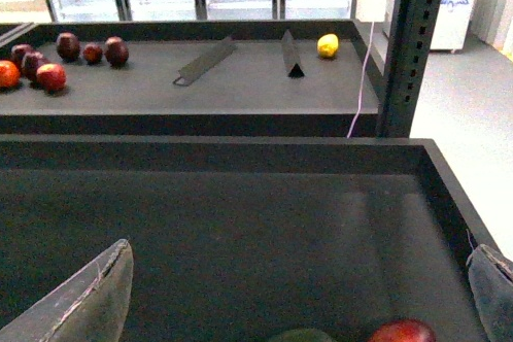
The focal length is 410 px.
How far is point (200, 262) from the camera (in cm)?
62.6
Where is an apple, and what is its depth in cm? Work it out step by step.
Position in the image: (68, 47)
Edge pixels: (68, 32), (68, 61)
Size in the image = 61 - 32 = 29 px
Actual size ≈ 9.2 cm
Distance = focal length × actual size / size in the image = 410 × 9.2 / 29 = 130.1 cm
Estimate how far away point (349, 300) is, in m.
0.563
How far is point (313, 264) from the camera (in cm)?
62.3
